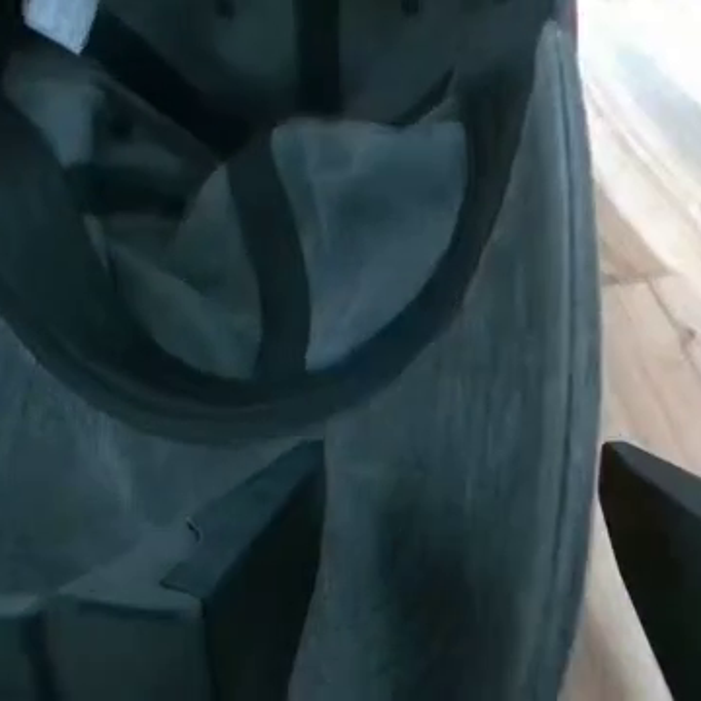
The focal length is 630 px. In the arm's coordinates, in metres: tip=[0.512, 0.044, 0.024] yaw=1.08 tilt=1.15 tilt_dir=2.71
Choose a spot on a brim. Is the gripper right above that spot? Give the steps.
Brim: pixel (441, 489)
Spot straight below the gripper: (463, 460)
Offset right in the image ≈ -0.004 m
Offset up in the image ≈ -0.008 m
Image right, in the arm's axes = (cos(yaw), sin(yaw)) = (cos(1.08), sin(1.08)) = (0.471, 0.882)
Image up, in the arm's axes = (-sin(yaw), cos(yaw)) = (-0.882, 0.471)
Move = offset right × image right + offset up × image up = -0.004 × (0.471, 0.882) + (-0.008) × (-0.882, 0.471) = (0.005, -0.007) m
Goal = tip + move = (0.512, 0.044) + (0.005, -0.007) = (0.517, 0.037) m
Distance to move = √(0.005² + (-0.007)²) = 0.009 m
Lined up (within 0.02 m)? 0.009 < 0.02, so yes
